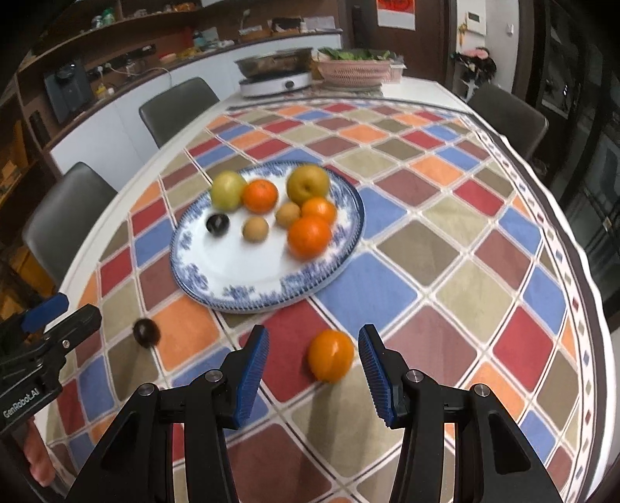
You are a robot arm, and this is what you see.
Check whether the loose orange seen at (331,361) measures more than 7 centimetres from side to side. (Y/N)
N
